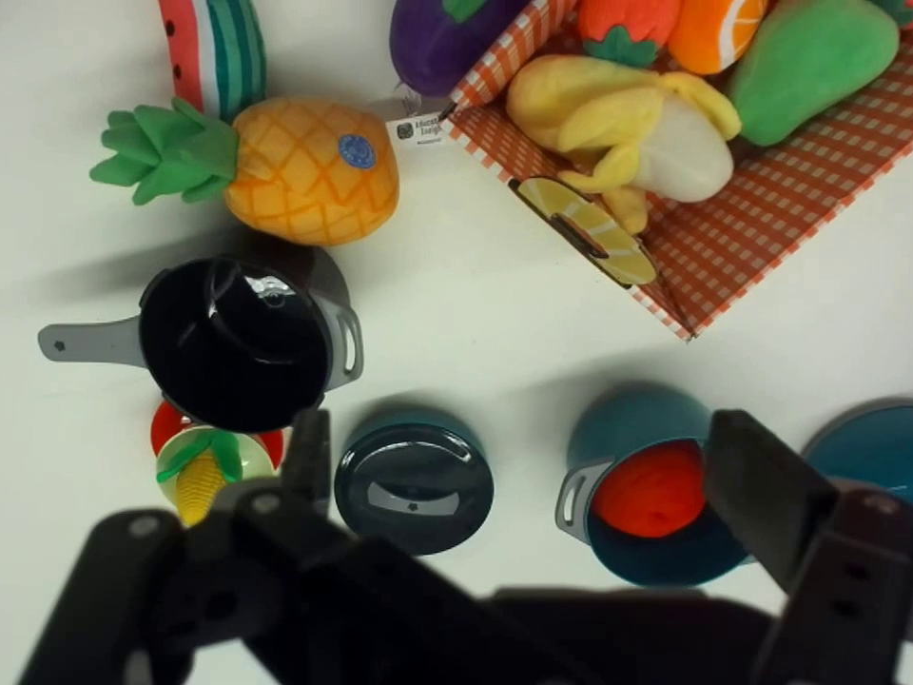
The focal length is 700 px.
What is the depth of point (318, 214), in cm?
36.3
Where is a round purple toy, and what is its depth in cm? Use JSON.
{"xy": [442, 29], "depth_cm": 36.0}
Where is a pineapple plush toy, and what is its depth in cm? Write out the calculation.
Position in the image: (299, 167)
Opposite edges: (236, 216), (264, 101)
Size in pixels = sqrt((264 - 236)^2 + (216 - 101)^2) = 118 px
Actual size: about 6.2 cm
Distance = focal length * actual size / size in pixels = 700 * 6.2 / 118 = 36.8 cm
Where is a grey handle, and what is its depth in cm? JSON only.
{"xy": [105, 343], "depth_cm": 42.4}
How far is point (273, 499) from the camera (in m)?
0.116
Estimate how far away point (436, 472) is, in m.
0.493
